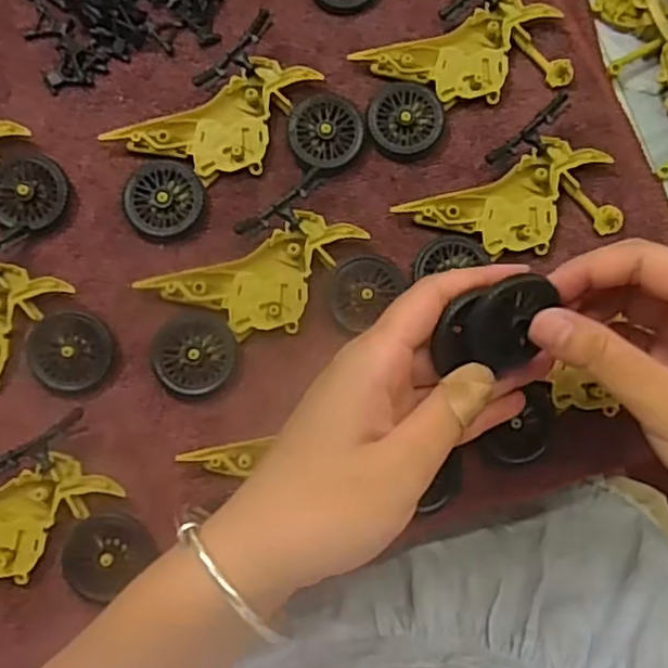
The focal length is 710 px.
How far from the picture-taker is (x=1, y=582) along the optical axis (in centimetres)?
31.5

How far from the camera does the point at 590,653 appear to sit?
0.37 meters

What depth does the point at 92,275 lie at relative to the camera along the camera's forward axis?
13.23 inches

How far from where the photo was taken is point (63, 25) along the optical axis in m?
0.35

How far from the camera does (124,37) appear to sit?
13.56 inches

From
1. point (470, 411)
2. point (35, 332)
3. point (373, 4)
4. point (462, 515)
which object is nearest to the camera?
point (470, 411)

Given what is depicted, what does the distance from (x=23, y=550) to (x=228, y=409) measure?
10.4cm

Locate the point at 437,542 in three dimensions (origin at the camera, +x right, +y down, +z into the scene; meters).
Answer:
(0.058, 0.116, 0.399)

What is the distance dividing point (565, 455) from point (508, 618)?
0.16 m

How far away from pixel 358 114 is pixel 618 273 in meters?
0.15

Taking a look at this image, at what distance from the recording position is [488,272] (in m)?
0.26

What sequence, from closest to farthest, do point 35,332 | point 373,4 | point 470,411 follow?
point 470,411 < point 35,332 < point 373,4

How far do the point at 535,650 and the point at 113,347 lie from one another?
0.840ft

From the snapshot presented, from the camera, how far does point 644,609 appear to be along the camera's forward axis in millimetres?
405

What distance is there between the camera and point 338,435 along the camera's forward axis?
22.5 cm

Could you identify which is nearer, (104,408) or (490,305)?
(490,305)

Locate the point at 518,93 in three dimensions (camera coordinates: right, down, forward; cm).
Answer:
(9.3, -12.1, 34.8)

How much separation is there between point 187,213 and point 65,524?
149mm

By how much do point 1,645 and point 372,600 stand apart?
0.17 metres

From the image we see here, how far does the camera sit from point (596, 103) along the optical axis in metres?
0.35

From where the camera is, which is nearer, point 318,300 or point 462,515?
point 318,300

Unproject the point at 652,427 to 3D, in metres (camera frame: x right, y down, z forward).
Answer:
(0.111, 0.033, 0.244)
